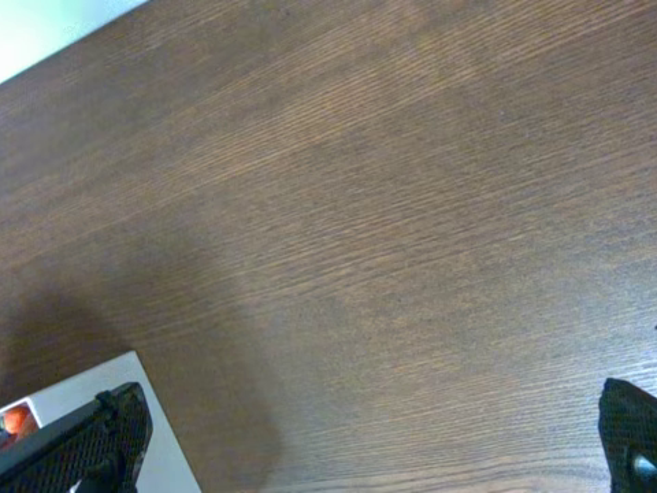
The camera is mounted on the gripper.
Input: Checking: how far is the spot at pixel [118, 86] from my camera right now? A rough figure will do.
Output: approximately 0.37m
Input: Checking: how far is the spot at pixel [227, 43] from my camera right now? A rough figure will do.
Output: approximately 0.33m
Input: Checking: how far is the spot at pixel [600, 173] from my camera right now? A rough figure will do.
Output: approximately 0.26m
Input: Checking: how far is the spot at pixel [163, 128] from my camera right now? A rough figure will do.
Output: approximately 0.36m
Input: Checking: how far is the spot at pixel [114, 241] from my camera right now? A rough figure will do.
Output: approximately 0.38m
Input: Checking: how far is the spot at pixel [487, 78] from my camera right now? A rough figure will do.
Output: approximately 0.28m
